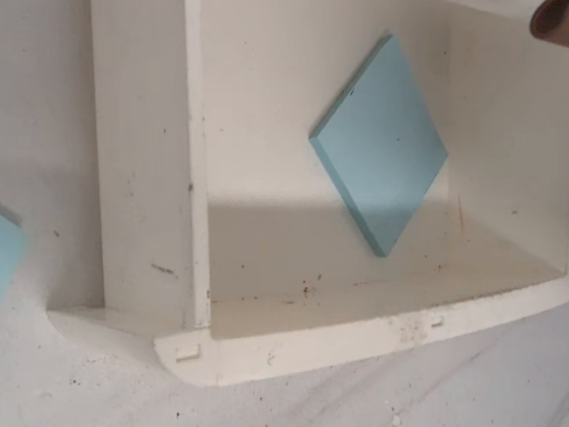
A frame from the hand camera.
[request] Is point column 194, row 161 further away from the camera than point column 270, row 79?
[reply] no
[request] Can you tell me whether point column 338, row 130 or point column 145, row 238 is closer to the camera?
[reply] point column 145, row 238
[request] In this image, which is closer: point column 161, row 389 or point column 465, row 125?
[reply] point column 161, row 389
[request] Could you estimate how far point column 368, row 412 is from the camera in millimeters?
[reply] 343
